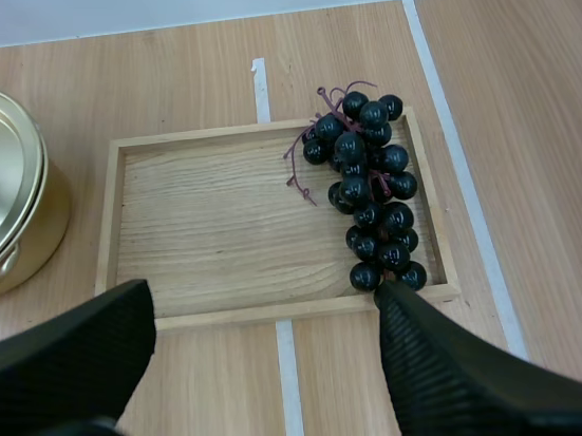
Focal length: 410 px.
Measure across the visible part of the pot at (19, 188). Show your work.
Physical size ≈ 13.3 cm
Opposite edges: (20, 106), (20, 282)
Apparent size = 282 - 106 = 176 px
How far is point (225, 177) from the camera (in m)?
0.345
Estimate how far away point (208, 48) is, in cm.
41.5
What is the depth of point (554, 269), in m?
0.313
